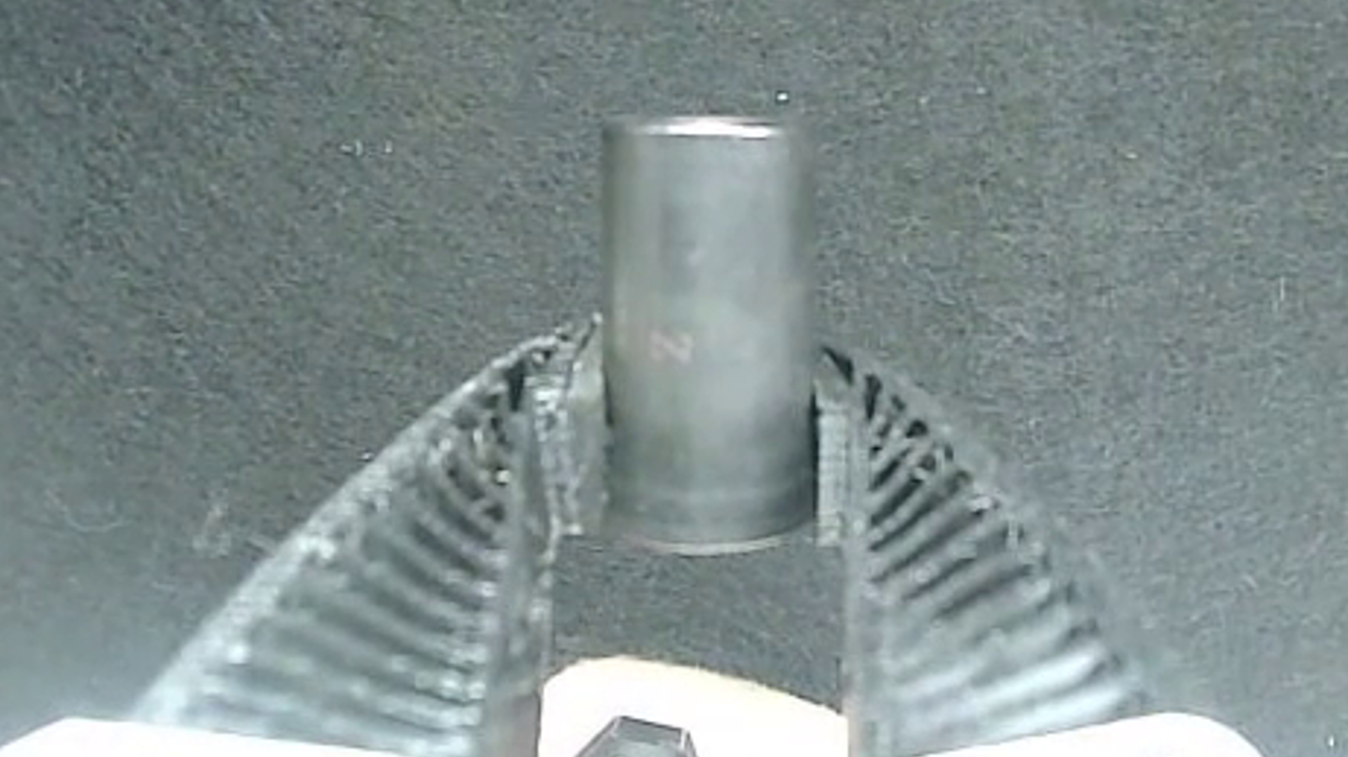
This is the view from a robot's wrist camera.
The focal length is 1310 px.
Where along the depth axis is the dark cylindrical metal sleeve, counting from the camera? A rough figure will do. Answer in a sentence.
The dark cylindrical metal sleeve appears at a camera distance of 11 cm.

longest dimension the dark cylindrical metal sleeve
A rough figure will do. Answer in a sentence.
The physical length of the dark cylindrical metal sleeve comes to roughly 4 cm.

Please check if the dark cylindrical metal sleeve's width goes beyond 4 cm.
no

